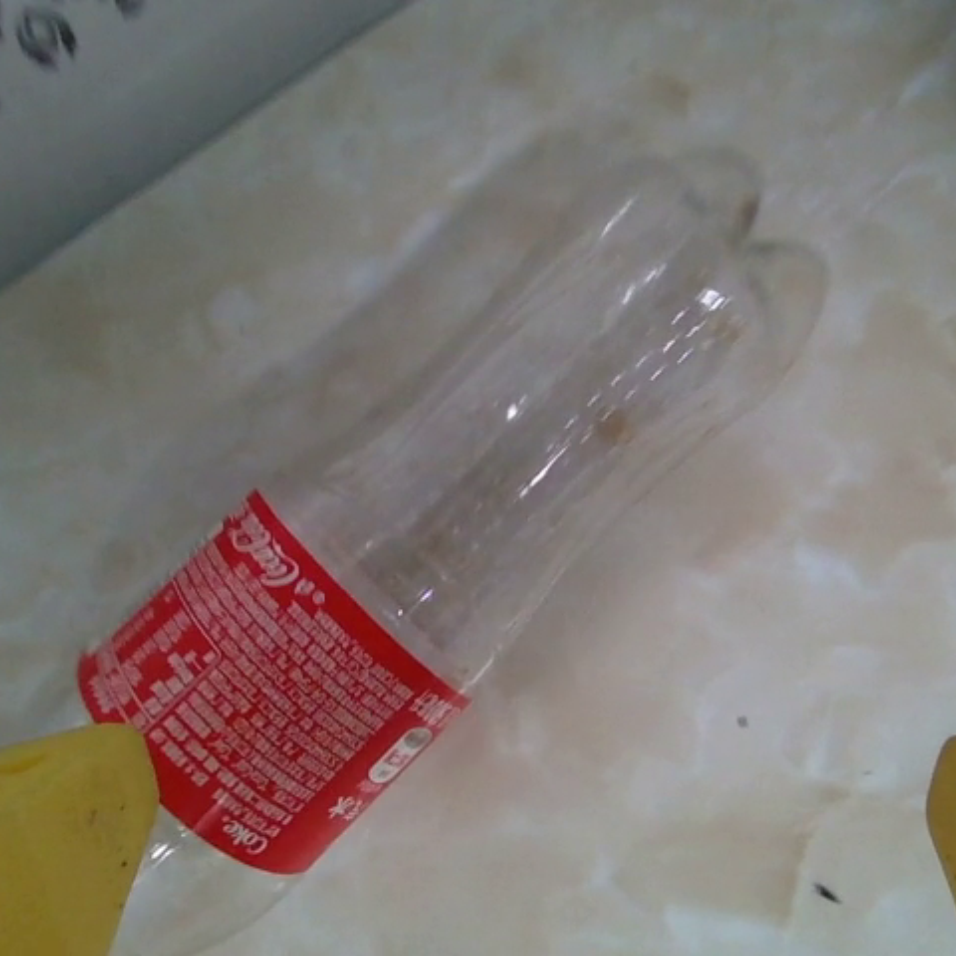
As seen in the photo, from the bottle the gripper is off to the right.
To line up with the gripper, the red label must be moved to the right in this image.
